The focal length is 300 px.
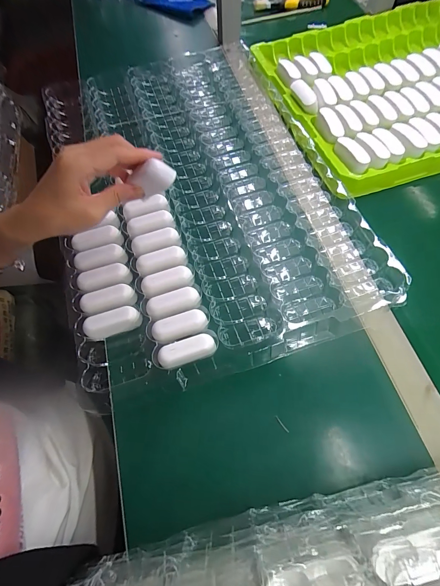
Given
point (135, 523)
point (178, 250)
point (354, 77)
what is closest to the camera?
point (135, 523)

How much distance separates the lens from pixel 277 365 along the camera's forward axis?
1.112 ft

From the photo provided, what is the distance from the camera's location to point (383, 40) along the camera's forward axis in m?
0.565

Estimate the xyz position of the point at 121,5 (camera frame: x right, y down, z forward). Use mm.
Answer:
(-237, -693, 721)

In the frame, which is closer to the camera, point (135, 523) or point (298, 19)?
point (135, 523)

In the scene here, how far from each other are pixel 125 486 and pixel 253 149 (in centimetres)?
47.9

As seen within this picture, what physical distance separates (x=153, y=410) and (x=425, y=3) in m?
0.914

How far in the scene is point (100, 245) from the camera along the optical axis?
39.1 cm

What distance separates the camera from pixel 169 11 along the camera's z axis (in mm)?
706

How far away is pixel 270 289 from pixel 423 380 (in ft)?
0.635

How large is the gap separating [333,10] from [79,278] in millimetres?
847

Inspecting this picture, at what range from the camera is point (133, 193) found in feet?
1.032

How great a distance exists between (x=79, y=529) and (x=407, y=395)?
1.243ft

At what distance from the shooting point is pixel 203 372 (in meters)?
0.334

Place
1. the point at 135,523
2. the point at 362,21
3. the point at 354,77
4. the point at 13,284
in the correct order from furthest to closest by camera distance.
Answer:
the point at 13,284
the point at 362,21
the point at 354,77
the point at 135,523

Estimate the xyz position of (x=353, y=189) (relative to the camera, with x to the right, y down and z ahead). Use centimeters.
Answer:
(19.4, -15.0, 43.4)

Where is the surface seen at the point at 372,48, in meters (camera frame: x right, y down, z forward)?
(0.285, -0.457, 0.560)

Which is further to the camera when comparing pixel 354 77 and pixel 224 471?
pixel 354 77

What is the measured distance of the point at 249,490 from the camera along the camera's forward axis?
0.983ft

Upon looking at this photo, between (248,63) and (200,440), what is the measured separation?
662 millimetres

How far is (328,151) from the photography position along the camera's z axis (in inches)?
17.98

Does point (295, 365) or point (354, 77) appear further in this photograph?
point (354, 77)

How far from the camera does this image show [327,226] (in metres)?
0.414
